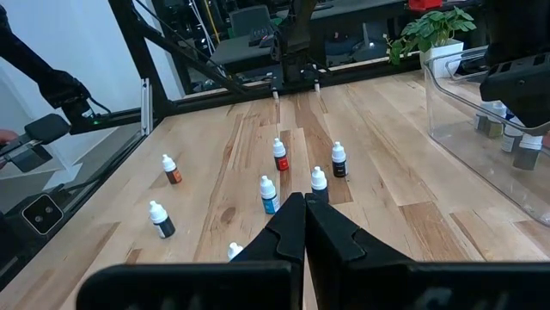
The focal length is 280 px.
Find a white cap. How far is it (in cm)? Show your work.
Pixel: (318, 176)
Endpoints: (319, 167), (319, 189)
Span in the image = 189 − 167 = 22 px
Real span ≈ 2.6 cm
Depth = focal length × real span / span in the image = 280 × 2.6 / 22 = 33.1 cm
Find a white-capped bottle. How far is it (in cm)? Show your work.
Pixel: (339, 153)
Endpoints: (338, 141), (341, 176)
Span in the image = √((341 − 338)² + (176 − 141)²) = 35 px
Real span ≈ 4.7 cm
Depth = focal length × real span / span in the image = 280 × 4.7 / 35 = 37.6 cm
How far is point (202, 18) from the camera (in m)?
2.89
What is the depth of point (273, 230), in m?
0.07
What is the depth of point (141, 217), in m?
0.39
